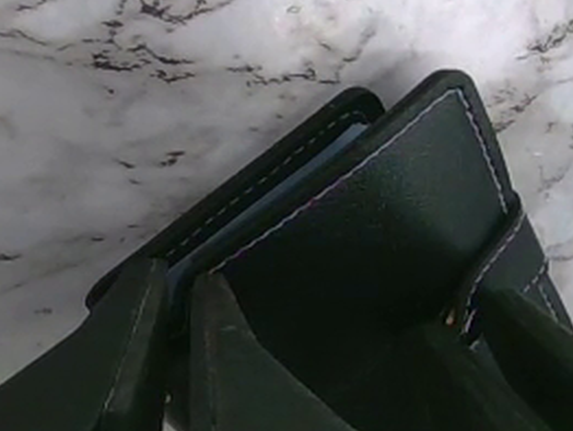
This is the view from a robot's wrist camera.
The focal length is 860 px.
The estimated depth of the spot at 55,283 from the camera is 0.15 m.
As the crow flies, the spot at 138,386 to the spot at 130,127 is 0.06 m.
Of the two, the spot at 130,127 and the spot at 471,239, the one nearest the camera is the spot at 130,127.
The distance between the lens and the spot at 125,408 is 0.09 m.
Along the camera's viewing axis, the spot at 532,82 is 0.18 m out.
